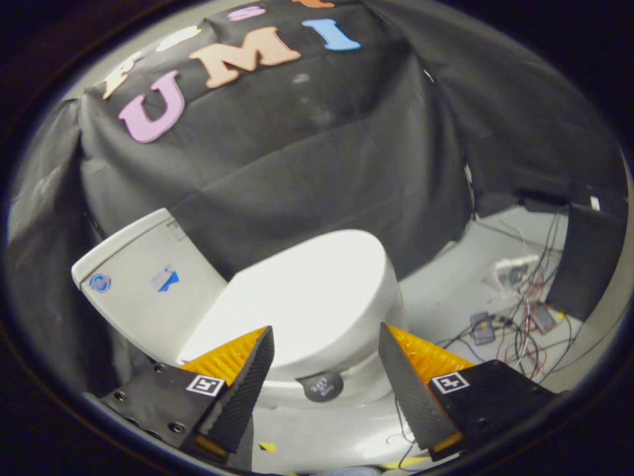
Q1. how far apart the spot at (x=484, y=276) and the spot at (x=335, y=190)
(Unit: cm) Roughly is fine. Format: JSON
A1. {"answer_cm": 62}

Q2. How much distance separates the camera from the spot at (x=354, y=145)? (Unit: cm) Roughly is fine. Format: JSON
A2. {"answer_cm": 67}

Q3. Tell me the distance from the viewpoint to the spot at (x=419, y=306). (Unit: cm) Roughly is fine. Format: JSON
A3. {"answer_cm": 63}

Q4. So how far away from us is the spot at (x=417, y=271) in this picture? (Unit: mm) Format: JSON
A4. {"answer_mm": 789}

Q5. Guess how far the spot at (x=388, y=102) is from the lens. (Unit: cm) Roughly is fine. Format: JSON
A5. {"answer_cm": 63}

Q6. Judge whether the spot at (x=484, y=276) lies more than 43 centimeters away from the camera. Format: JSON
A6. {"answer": true}

